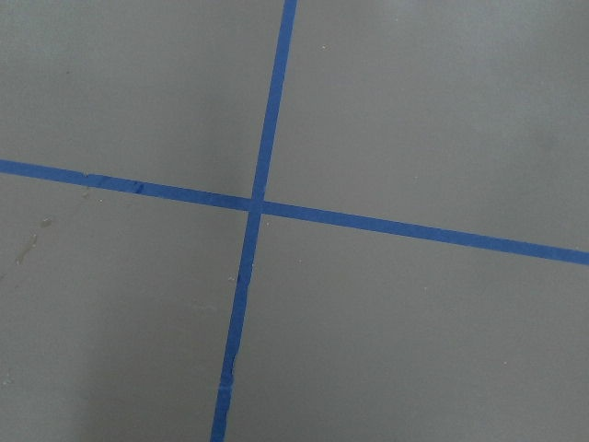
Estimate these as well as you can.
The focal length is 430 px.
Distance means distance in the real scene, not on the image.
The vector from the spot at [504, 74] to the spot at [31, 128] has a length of 379 millimeters.
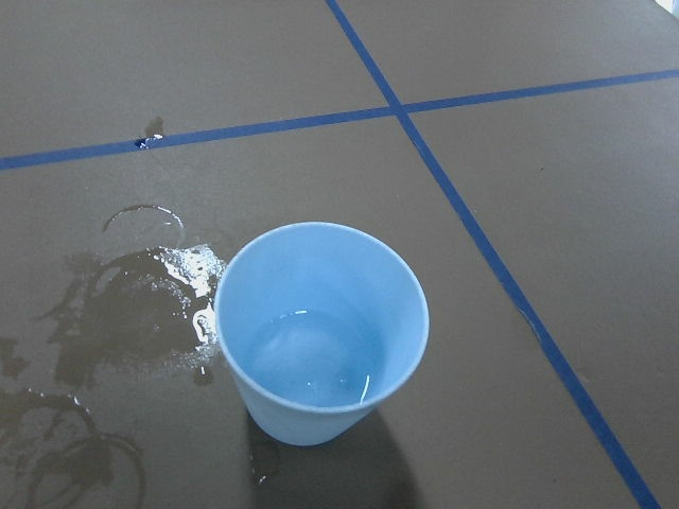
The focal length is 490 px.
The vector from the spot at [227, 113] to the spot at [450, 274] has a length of 191 millimeters.
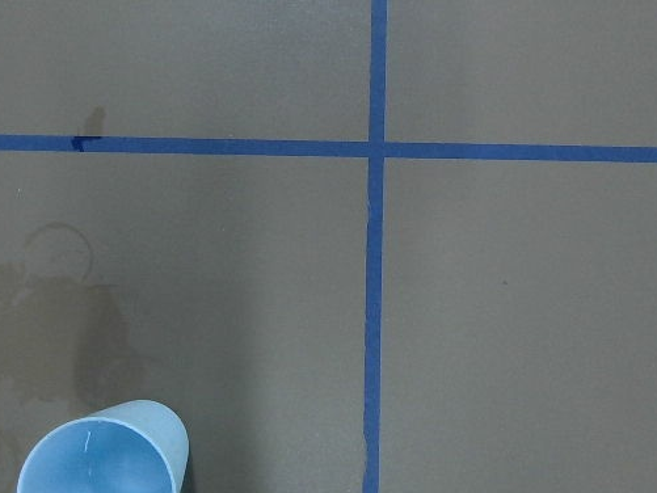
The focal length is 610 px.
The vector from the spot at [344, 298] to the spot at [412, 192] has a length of 80 millimeters.
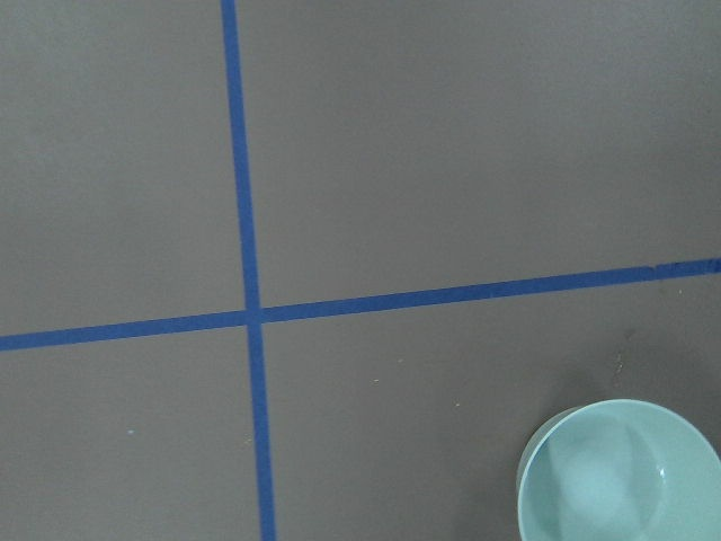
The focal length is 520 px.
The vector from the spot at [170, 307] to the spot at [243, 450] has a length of 108 millimeters.
